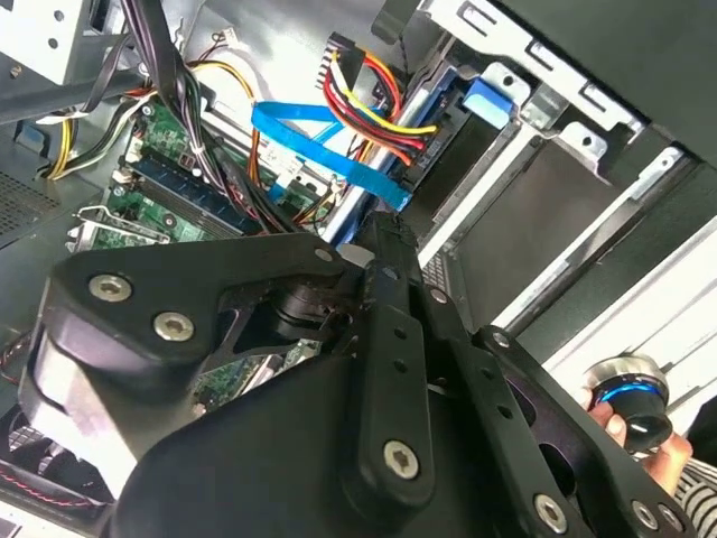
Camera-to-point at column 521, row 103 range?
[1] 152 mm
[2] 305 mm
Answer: 1
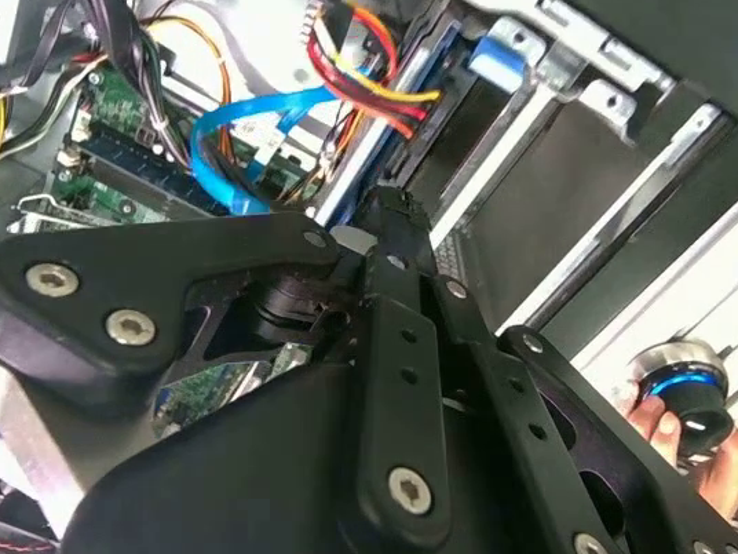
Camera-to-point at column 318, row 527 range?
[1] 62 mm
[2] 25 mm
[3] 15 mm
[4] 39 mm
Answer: 1
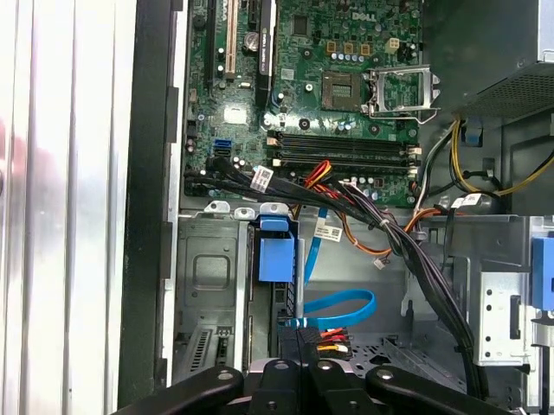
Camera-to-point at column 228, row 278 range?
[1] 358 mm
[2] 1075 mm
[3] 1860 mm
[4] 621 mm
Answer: 1
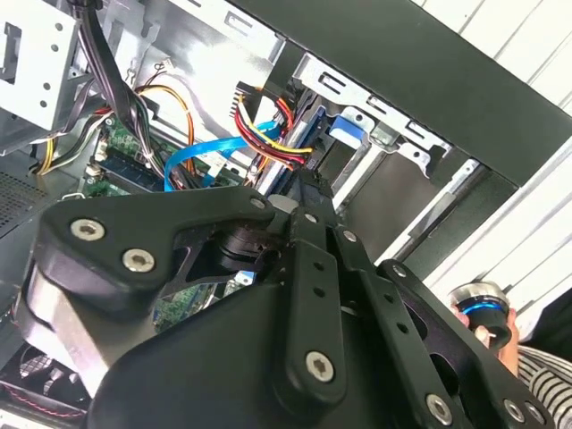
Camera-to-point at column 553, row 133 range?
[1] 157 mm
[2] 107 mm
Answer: 1
